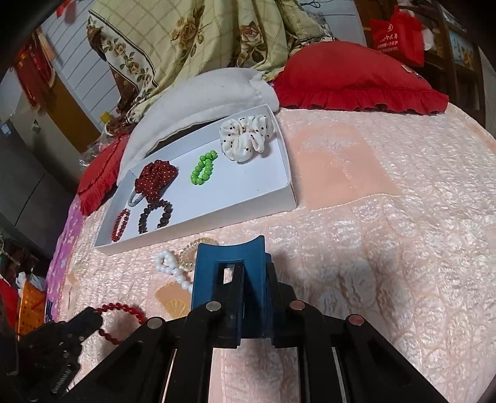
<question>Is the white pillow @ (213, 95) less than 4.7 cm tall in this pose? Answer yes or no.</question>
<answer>no</answer>
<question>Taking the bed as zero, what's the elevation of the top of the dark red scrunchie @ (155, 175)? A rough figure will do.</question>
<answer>about 4 cm</answer>
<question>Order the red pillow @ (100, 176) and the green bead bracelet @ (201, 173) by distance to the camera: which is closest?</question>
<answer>the green bead bracelet</answer>
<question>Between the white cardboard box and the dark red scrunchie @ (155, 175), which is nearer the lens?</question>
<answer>the white cardboard box</answer>
